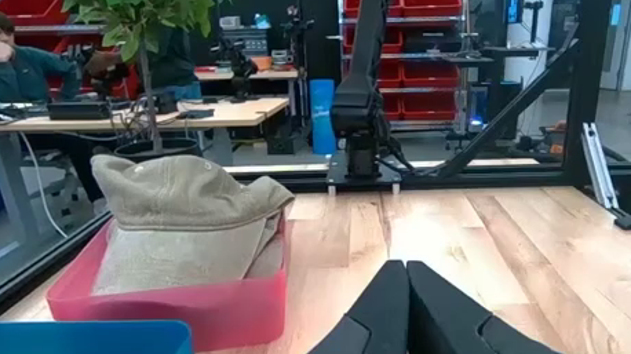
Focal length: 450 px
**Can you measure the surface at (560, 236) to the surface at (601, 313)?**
0.2 m

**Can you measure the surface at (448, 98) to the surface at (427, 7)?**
1.0 m

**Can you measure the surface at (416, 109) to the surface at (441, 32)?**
0.9 m

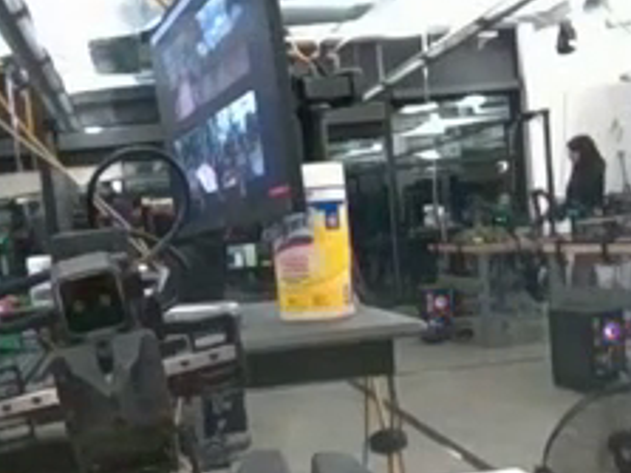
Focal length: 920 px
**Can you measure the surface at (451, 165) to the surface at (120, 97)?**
1.9 m

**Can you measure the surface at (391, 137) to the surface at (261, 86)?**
4.3 m

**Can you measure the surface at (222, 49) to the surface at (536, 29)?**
4.5 m

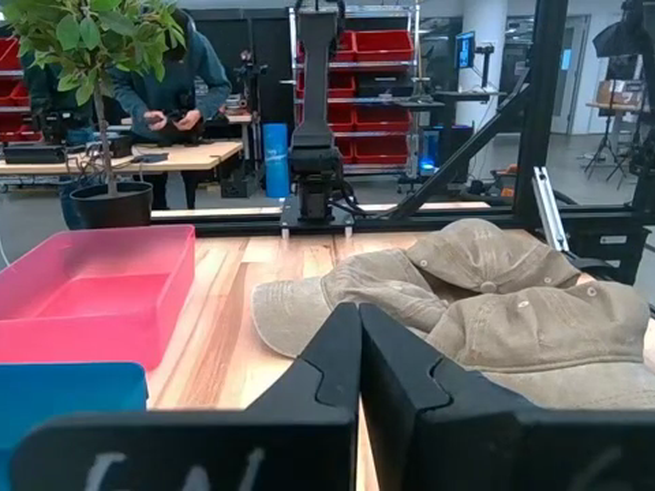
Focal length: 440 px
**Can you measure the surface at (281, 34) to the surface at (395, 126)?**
1.6 m

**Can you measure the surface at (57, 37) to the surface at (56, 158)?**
1.8 m

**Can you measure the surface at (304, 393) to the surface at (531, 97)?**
0.8 m

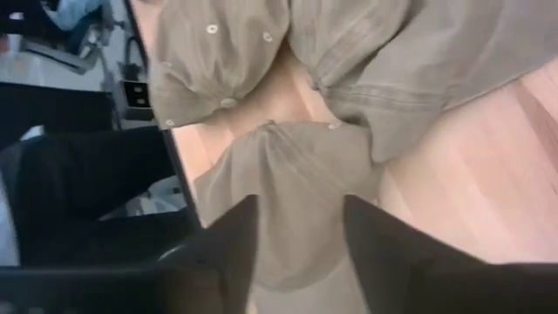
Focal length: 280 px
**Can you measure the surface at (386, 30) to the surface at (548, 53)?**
0.1 m

